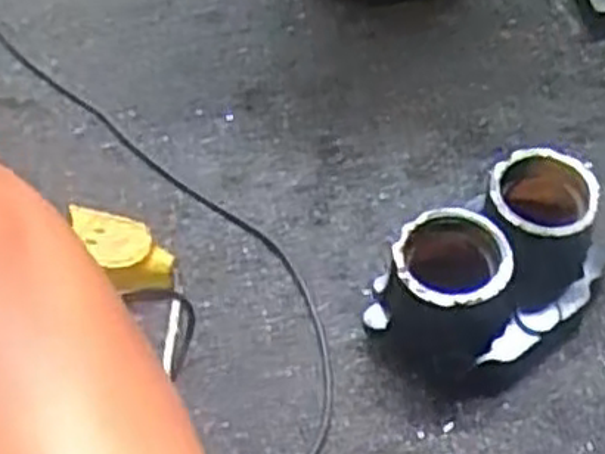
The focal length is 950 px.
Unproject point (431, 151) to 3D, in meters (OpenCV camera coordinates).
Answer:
(0.120, -0.070, 0.876)

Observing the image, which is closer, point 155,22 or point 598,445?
point 598,445

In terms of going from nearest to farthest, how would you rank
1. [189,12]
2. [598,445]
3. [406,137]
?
1. [598,445]
2. [406,137]
3. [189,12]

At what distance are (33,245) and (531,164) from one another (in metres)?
0.517

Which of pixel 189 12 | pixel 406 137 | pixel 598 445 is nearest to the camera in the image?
pixel 598 445

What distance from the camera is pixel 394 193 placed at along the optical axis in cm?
85.9

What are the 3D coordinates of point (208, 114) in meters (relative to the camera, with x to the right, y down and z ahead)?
(-0.092, -0.113, 0.984)

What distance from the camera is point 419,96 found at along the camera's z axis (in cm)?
92.8

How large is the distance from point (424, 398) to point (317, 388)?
0.081 m

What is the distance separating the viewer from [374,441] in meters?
0.705

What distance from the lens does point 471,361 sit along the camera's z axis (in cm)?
71.2

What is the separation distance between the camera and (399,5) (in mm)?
976

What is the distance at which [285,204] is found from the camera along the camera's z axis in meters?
0.870

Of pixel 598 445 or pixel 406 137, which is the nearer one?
pixel 598 445

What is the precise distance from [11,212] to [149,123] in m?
0.694

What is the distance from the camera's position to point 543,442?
70.2 cm

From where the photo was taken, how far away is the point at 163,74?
996mm

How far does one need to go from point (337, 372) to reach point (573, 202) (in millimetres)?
234

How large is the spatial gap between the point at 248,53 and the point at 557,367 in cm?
47.3

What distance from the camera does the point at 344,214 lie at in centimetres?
86.5

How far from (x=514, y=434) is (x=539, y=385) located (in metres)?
0.044

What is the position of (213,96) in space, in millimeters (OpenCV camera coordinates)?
(-89, -133, 994)

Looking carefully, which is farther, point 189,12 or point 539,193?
point 189,12
